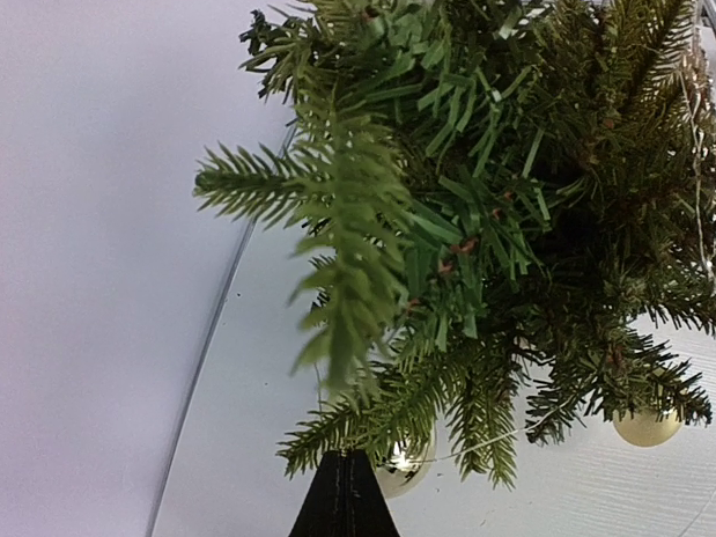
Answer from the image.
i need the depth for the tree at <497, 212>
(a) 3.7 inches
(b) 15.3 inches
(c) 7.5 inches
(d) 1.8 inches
(a)

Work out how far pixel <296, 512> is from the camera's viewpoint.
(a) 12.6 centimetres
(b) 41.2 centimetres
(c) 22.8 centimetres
(b)

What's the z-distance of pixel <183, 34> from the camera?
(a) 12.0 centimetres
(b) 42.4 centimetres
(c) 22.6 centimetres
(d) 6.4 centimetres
(b)

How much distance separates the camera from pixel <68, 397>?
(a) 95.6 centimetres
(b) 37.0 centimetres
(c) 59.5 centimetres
(b)

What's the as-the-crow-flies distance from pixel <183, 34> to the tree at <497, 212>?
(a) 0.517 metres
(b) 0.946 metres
(a)

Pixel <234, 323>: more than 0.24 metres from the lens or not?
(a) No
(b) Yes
(b)

